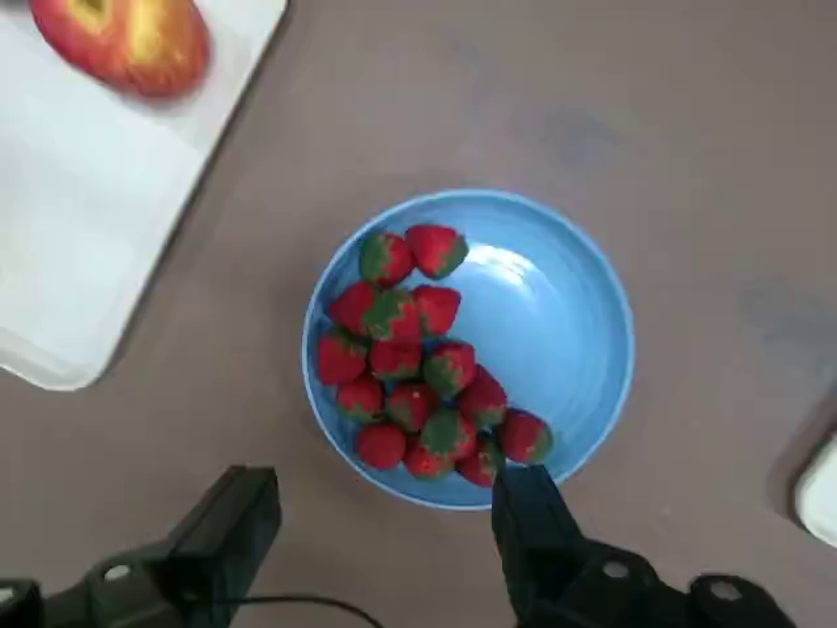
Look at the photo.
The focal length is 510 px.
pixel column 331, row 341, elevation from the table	3 centimetres
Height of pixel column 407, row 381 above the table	2 centimetres
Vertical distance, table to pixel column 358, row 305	3 centimetres
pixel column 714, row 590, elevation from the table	25 centimetres
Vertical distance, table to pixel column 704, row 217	0 centimetres
